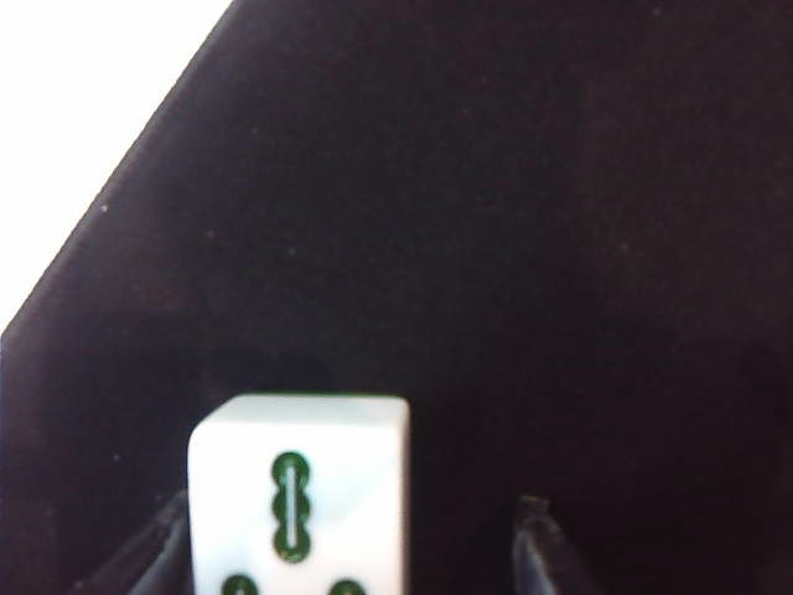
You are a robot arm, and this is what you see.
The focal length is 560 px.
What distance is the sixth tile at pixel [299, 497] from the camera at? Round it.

The sixth tile at pixel [299, 497] sits 9 cm from the camera.

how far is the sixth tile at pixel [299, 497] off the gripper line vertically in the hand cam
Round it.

In the gripper frame, the sixth tile at pixel [299, 497]'s up/down displacement from the approach line is 1 cm up.

